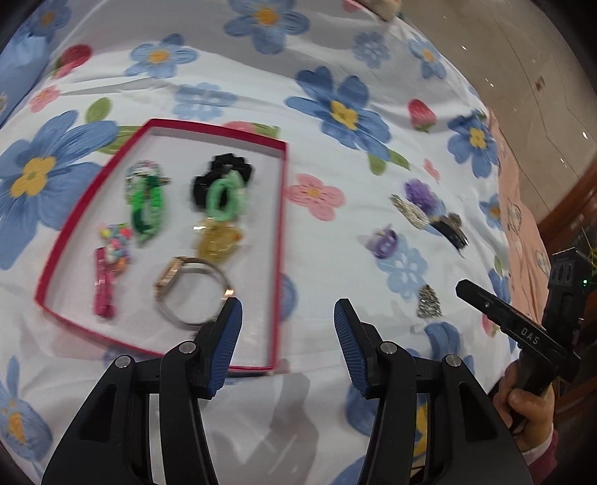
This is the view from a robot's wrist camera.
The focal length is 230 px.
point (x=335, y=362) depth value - 0.183 metres
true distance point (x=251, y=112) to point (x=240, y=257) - 0.275 metres
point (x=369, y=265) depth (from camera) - 0.268 metres
